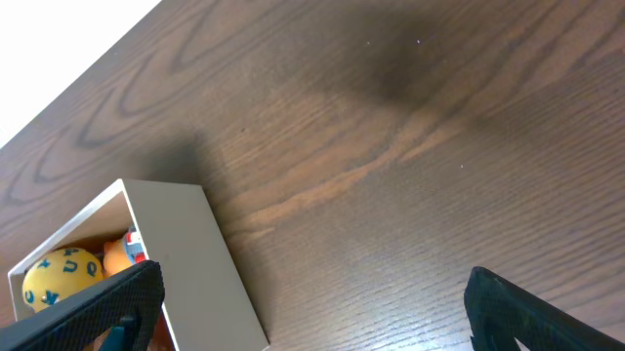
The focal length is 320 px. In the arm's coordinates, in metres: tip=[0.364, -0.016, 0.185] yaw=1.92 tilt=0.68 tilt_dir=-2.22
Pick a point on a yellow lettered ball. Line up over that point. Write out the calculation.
Yellow lettered ball: pixel (65, 272)
Going straight down, the gripper lands at: (401, 241)
Gap right in the image ≈ -0.293 m
Gap up in the image ≈ -0.034 m
Image right, in the arm's axes = (cos(yaw), sin(yaw)) = (cos(1.92), sin(1.92)) = (-0.342, 0.940)
Image up, in the arm's axes = (-sin(yaw), cos(yaw)) = (-0.940, -0.342)
Move = gap right × image right + gap up × image up = -0.293 × (-0.342, 0.940) + (-0.034) × (-0.940, -0.342) = (0.132, -0.264) m
Goal = tip + move = (0.364, -0.016) + (0.132, -0.264) = (0.496, -0.280) m
Length of the move = √(0.132² + (-0.264)²) = 0.295 m
Lined up before the move (within 0.02 m)? 0.295 ≥ 0.02, so no
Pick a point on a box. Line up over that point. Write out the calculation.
Box: pixel (211, 320)
Going straight down, the gripper lands at: (401, 241)
Gap right in the image ≈ -0.146 m
Gap up in the image ≈ -0.066 m
Image right, in the arm's axes = (cos(yaw), sin(yaw)) = (cos(1.92), sin(1.92)) = (-0.342, 0.940)
Image up, in the arm's axes = (-sin(yaw), cos(yaw)) = (-0.940, -0.342)
Move = gap right × image right + gap up × image up = -0.146 × (-0.342, 0.940) + (-0.066) × (-0.940, -0.342) = (0.112, -0.115) m
Goal = tip + move = (0.364, -0.016) + (0.112, -0.115) = (0.476, -0.131) m
Length of the move = √(0.112² + (-0.115)²) = 0.161 m
Lined up before the move (within 0.02 m)? 0.161 ≥ 0.02, so no
